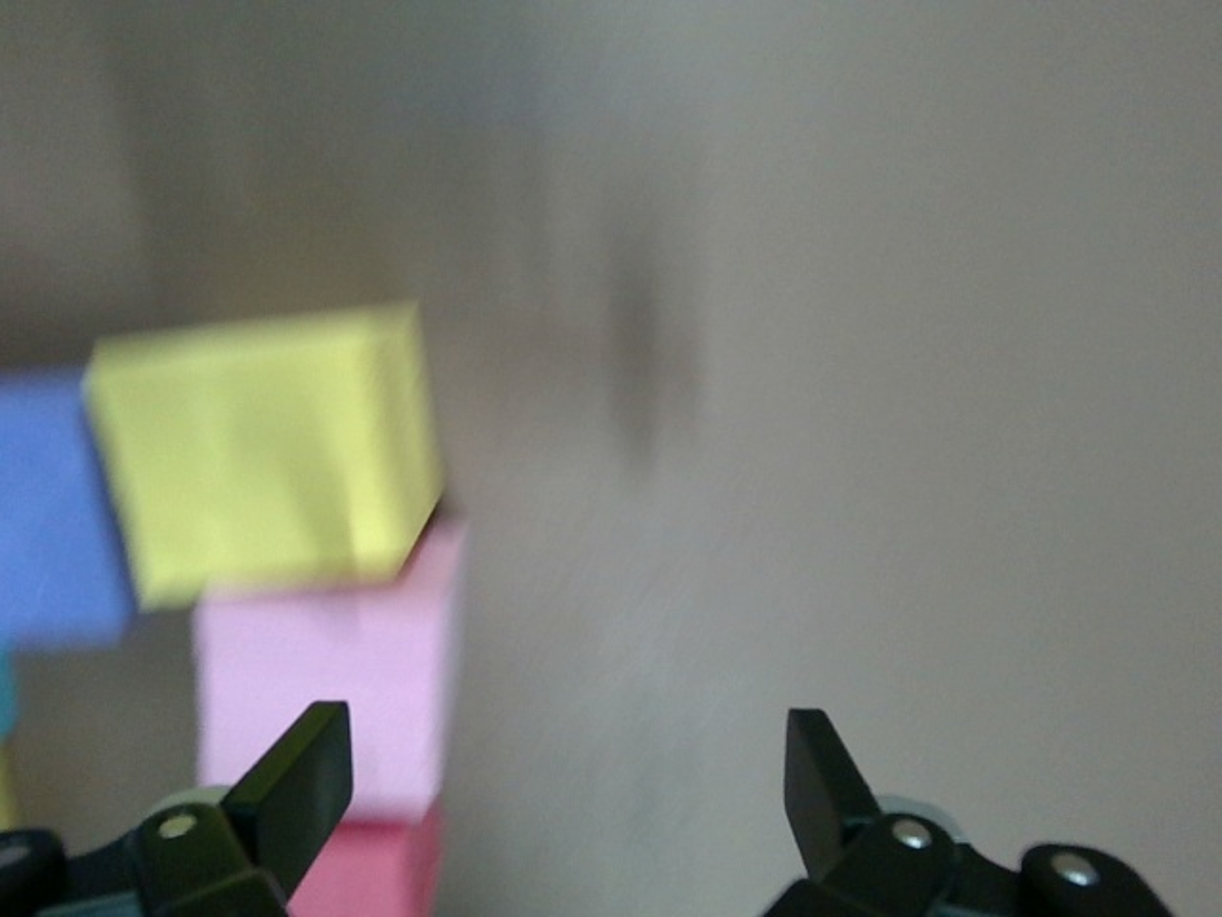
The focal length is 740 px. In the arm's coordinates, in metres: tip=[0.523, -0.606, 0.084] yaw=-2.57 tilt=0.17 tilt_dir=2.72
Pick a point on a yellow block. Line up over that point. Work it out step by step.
Yellow block: at (270, 447)
Where the gripper would land: (560, 587)
Offset right in the image ≈ -0.068 m
Offset up in the image ≈ 0.064 m
Image right, in the arm's axes = (cos(yaw), sin(yaw)) = (cos(-2.57), sin(-2.57)) = (-0.841, -0.541)
Image up, in the arm's axes = (-sin(yaw), cos(yaw)) = (0.541, -0.841)
Move = offset right × image right + offset up × image up = -0.068 × (-0.841, -0.541) + 0.064 × (0.541, -0.841) = (0.092, -0.017) m
Target = tip + move = (0.523, -0.606) + (0.092, -0.017) = (0.615, -0.623) m
Distance to move = √(0.092² + (-0.017)²) = 0.094 m
Lined up before moving (within 0.02 m)? 0.094 ≥ 0.02, so no
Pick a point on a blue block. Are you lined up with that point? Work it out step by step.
Blue block: at (65, 591)
Where the gripper would land: (560, 587)
Offset right in the image ≈ -0.123 m
Offset up in the image ≈ 0.029 m
Image right, in the arm's axes = (cos(yaw), sin(yaw)) = (cos(-2.57), sin(-2.57)) = (-0.841, -0.541)
Image up, in the arm's axes = (-sin(yaw), cos(yaw)) = (0.541, -0.841)
Move = offset right × image right + offset up × image up = -0.123 × (-0.841, -0.541) + 0.029 × (0.541, -0.841) = (0.119, 0.042) m
Target = tip + move = (0.523, -0.606) + (0.119, 0.042) = (0.642, -0.564) m
Distance to move = √(0.119² + 0.042²) = 0.126 m
Lined up (within 0.02 m)? 0.126 ≥ 0.02, so no
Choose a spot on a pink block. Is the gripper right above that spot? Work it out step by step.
Pink block: at (375, 648)
Where the gripper would land: (560, 587)
Offset right in the image ≈ -0.048 m
Offset up in the image ≈ 0.012 m (as if seen from straight overhead; perspective puts the point's pixel below the landing spot)
Image right, in the arm's axes = (cos(yaw), sin(yaw)) = (cos(-2.57), sin(-2.57)) = (-0.841, -0.541)
Image up, in the arm's axes = (-sin(yaw), cos(yaw)) = (0.541, -0.841)
Move = offset right × image right + offset up × image up = -0.048 × (-0.841, -0.541) + 0.012 × (0.541, -0.841) = (0.047, 0.016) m
Target = tip + move = (0.523, -0.606) + (0.047, 0.016) = (0.570, -0.590) m
Distance to move = √(0.047² + 0.016²) = 0.050 m
Lined up (within 0.02 m)? 0.050 ≥ 0.02, so no
